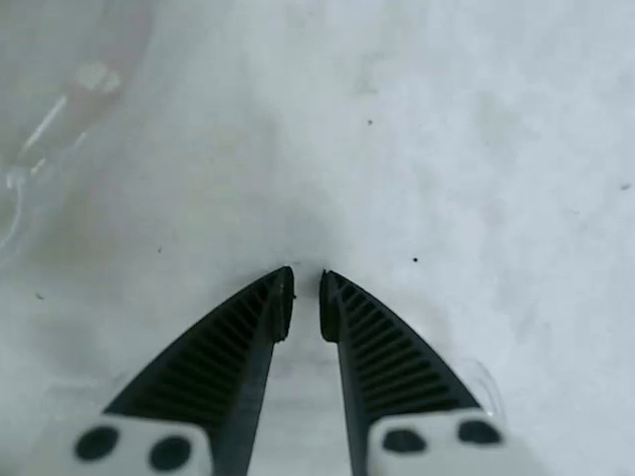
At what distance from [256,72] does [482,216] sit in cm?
8.2

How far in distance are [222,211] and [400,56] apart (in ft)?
0.23

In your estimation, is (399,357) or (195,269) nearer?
(399,357)

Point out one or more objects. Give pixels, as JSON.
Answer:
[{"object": "clear bottle", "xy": [50, 116]}]

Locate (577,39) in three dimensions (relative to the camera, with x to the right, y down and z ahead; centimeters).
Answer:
(7.4, -5.6, 12.8)

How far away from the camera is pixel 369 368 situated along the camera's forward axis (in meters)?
0.10

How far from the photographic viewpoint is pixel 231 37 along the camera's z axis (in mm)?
126

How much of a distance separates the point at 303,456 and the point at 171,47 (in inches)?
5.82

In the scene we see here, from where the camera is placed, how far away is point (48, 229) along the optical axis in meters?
0.14

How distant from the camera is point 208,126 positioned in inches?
5.26

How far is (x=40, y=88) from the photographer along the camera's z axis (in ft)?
0.42

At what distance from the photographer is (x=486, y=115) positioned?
13.3 centimetres

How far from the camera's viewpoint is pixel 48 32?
12.3cm

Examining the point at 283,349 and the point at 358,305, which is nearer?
the point at 358,305

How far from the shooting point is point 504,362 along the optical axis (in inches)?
6.34

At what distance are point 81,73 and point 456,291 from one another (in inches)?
5.17

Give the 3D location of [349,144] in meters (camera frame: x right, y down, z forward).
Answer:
(0.010, -0.028, 0.136)
